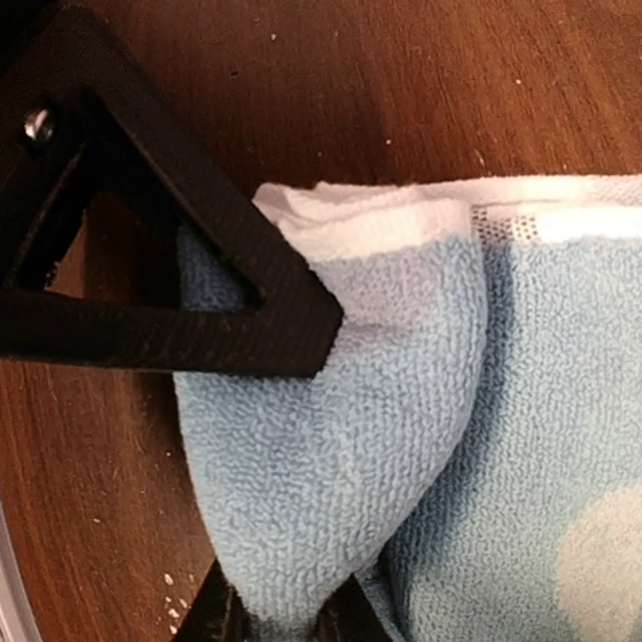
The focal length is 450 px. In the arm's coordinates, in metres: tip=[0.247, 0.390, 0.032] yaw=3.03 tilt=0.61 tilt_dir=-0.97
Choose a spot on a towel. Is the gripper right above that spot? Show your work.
Towel: at (310, 471)
Where the gripper would land: (313, 527)
Offset right in the picture ≈ 0.016 m
Offset up in the picture ≈ 0.030 m
Picture right, in the arm's axes = (cos(yaw), sin(yaw)) = (cos(3.03), sin(3.03)) = (-0.994, 0.111)
Picture up, in the arm's axes = (-sin(yaw), cos(yaw)) = (-0.111, -0.994)
Move = offset right × picture right + offset up × picture up = 0.016 × (-0.994, 0.111) + 0.030 × (-0.111, -0.994) = (-0.019, -0.028) m
New position = tip + move = (0.247, 0.390) + (-0.019, -0.028) = (0.228, 0.362) m
Distance to move = √((-0.019)² + (-0.028)²) = 0.034 m
Lined up (within 0.02 m)? 0.034 ≥ 0.02, so no
